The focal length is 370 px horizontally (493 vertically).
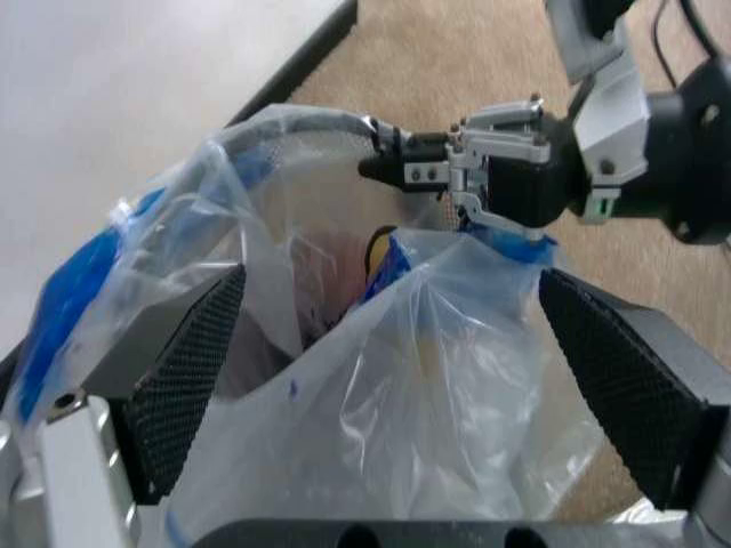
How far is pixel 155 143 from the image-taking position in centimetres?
48.8

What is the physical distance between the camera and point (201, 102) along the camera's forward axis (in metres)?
0.53

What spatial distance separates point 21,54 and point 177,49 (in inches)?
6.37

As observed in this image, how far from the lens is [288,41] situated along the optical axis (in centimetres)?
63.6

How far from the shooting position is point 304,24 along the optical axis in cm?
65.3

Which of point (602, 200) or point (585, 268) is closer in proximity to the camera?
point (602, 200)

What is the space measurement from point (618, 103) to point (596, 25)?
0.101 feet

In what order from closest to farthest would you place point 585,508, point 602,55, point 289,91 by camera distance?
point 602,55 → point 585,508 → point 289,91

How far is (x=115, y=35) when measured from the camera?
0.39 metres

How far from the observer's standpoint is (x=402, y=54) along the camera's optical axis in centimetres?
77.1

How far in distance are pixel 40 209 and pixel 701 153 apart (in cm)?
55.7

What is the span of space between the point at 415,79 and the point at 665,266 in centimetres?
50.8

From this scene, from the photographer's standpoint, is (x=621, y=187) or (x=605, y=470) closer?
(x=621, y=187)

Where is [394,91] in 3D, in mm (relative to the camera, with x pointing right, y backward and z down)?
(63, -726, -272)

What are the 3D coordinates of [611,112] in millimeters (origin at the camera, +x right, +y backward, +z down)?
(125, -186, -62)

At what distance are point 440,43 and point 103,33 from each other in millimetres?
624

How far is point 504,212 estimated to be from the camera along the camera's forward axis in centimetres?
21.6

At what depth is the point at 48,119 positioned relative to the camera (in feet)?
1.21

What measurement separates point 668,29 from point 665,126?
0.94 metres

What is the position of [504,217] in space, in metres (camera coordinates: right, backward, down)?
(0.083, -0.217, -0.026)

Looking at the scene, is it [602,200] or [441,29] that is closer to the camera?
[602,200]

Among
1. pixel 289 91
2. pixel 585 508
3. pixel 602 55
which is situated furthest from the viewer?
pixel 289 91

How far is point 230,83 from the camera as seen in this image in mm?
559
